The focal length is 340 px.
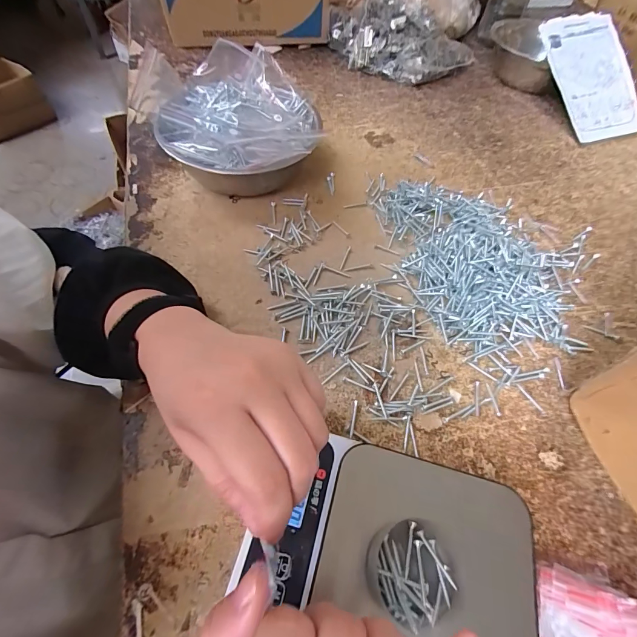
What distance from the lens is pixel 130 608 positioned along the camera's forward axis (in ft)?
0.751

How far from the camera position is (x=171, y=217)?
0.432 metres

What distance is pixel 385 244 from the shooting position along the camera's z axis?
0.427 meters

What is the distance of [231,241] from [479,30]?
2.709 ft

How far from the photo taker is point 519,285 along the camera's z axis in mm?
375

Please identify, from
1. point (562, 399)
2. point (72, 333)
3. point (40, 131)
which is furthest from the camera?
point (40, 131)

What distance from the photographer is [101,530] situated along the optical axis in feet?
0.930

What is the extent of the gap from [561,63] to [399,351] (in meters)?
0.621

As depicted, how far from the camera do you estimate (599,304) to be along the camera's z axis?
0.399 meters

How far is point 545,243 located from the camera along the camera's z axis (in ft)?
1.462

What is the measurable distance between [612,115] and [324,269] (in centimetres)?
61.6

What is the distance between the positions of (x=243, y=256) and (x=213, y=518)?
264 mm

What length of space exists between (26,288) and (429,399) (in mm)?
342

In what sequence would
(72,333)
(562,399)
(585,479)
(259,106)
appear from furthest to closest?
(259,106)
(562,399)
(585,479)
(72,333)

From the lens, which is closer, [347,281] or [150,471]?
[150,471]

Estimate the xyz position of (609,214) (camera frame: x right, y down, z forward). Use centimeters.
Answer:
(41.3, -14.7, 48.9)

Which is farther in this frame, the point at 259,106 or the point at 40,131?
the point at 40,131

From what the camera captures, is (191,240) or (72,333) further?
(191,240)

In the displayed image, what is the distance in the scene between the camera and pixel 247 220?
0.436 meters

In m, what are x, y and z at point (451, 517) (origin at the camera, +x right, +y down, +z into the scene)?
(0.093, 0.140, 0.242)

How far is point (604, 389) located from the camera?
32.6 centimetres

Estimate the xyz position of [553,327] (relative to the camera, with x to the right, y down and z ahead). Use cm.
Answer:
(25.2, 0.9, 37.0)

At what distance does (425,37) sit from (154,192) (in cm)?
58.1
